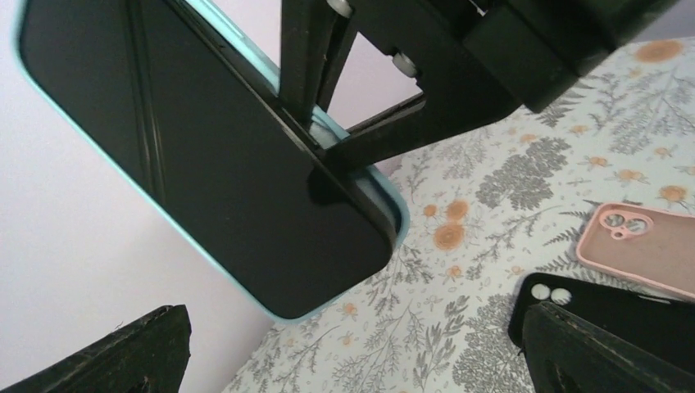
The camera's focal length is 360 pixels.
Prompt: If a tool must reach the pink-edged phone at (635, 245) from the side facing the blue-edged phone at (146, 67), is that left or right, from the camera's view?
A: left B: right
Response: A: left

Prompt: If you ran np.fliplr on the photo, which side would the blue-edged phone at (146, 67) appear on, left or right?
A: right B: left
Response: A: right

